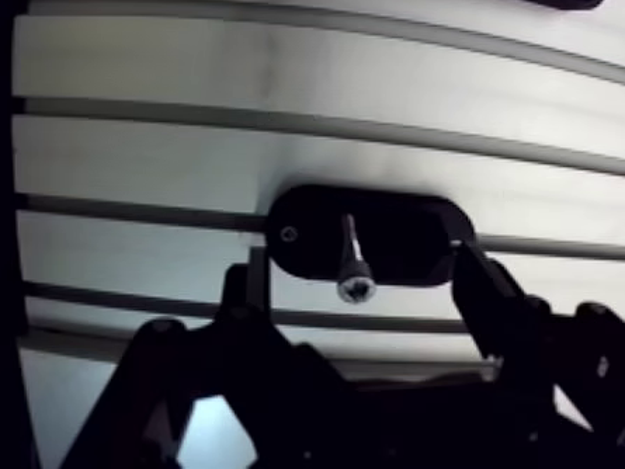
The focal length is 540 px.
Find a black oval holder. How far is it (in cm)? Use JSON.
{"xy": [367, 233], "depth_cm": 24.8}
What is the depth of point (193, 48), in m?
0.24
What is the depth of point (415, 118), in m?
0.24
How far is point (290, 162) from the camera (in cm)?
25.3
